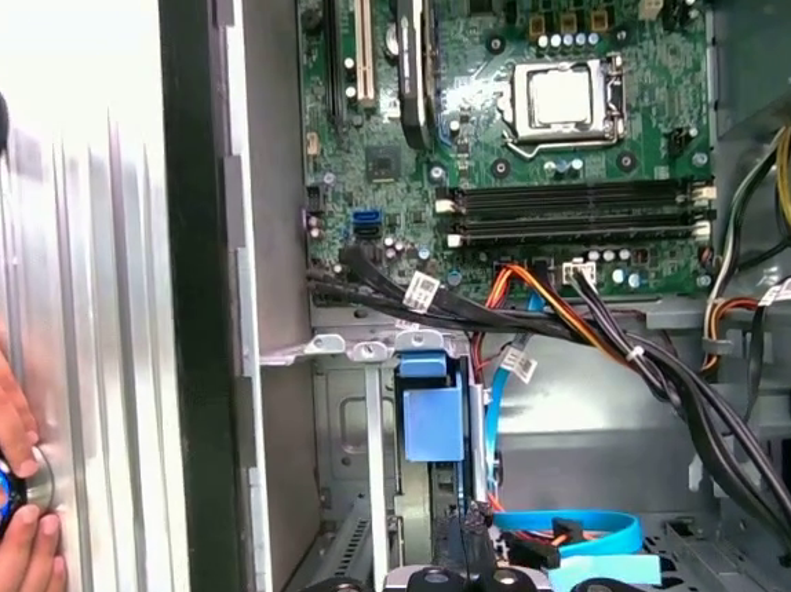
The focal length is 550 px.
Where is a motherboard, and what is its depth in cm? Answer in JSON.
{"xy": [489, 127], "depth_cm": 32.9}
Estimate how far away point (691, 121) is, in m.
0.32
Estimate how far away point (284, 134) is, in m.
0.30
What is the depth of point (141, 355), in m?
0.37
